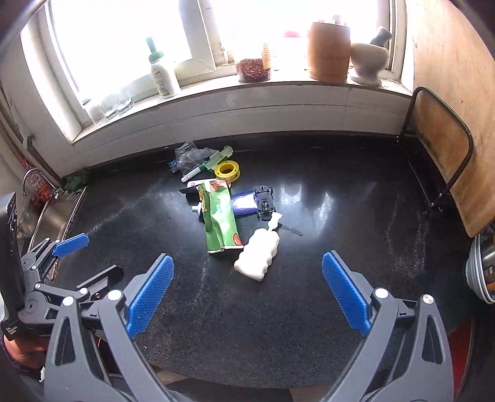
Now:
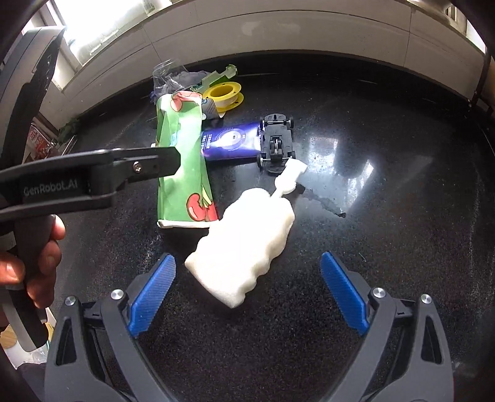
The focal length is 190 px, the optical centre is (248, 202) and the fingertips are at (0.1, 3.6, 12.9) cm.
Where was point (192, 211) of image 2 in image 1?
[236, 241]
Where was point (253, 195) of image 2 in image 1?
[260, 232]
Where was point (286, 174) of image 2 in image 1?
[272, 220]
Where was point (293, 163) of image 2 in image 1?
[275, 214]
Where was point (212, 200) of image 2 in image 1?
[238, 236]
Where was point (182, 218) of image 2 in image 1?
[232, 245]
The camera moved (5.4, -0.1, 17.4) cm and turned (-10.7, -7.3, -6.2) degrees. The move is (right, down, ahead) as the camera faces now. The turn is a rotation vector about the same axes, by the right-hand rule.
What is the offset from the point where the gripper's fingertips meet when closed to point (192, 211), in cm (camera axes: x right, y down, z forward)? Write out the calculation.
Match in image 1: (236, 241)
Lens distortion: small
With the camera's turn undone = (236, 241) rotated by (10.7, 7.3, 6.2) degrees = (258, 205)
Parallax in x = 258 - 192 = 66 px
Pixels from centre = 258 - 248 = 10 px
Depth = (focal length × move right - pixels from centre × move ahead) / parallax = (190 × 5.4 - 10 × 17.4) / 66 = (1026 - 174) / 66 = 852 / 66 = 12.9 cm
Right of the camera ≈ -4.0 cm
Down from the camera ≈ 0.6 cm
From the fingertips = (right, down, depth) - fingertips = (-4.0, 0.6, 12.9) - (0.1, 3.6, 12.9) = (-4.1, -3.0, 0.0) cm
Would the fingertips close on that exact spot? no
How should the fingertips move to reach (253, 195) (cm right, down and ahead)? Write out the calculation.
Match in image 1: (260, 232)
Lens distortion: small
With the camera's turn undone = (260, 232) rotated by (10.7, 7.3, 6.2) degrees = (283, 199)
Parallax in x = 283 - 253 = 30 px
Pixels from centre = 283 - 248 = 35 px
Depth = (focal length × move right - pixels from centre × move ahead) / parallax = (190 × 5.4 - 35 × 17.4) / 30 = (1026 - 609) / 30 = 417 / 30 = 13.9 cm
Right of the camera = (x - centre x) × depth / focal length = (253 - 248) × 13.9 / 190 = 0.4 cm
Down from the camera = (y - centre y) × depth / focal length = (195 - 202) × 13.9 / 190 = -0.5 cm
From the fingertips = (right, down, depth) - fingertips = (0.4, -0.5, 13.9) - (0.1, 3.6, 12.9) = (0.3, -4.1, 1.0) cm
Would the fingertips close on that exact spot? no
